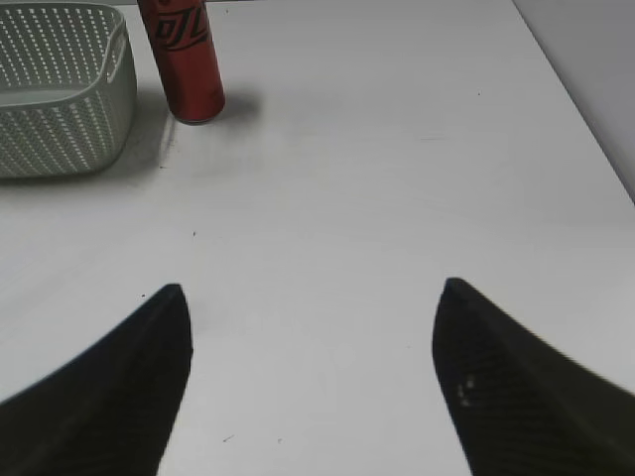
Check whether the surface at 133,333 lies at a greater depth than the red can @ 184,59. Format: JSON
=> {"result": false}
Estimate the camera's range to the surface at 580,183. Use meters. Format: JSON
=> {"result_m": 0.44}
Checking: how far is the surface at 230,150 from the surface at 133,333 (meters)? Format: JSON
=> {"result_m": 0.42}
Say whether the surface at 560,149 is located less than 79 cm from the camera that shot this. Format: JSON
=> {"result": true}
